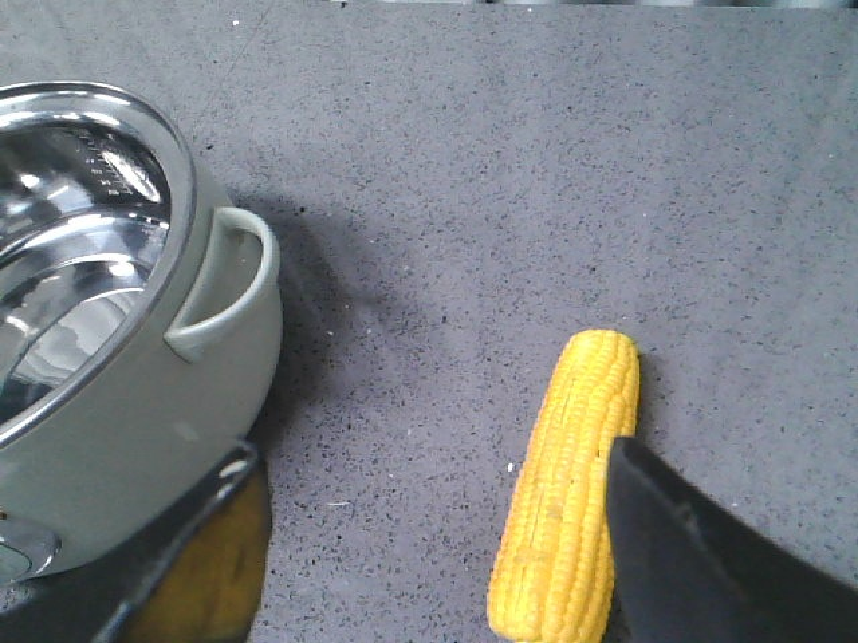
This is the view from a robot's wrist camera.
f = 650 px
- Pushing it away from the image centre, which direction does the pot located at <141, 314> go: right or left?
- Left
- Would a gripper starting at the left edge of the image have more or less risk of hitting the pot located at <141, 314> than one at the right edge?
- More
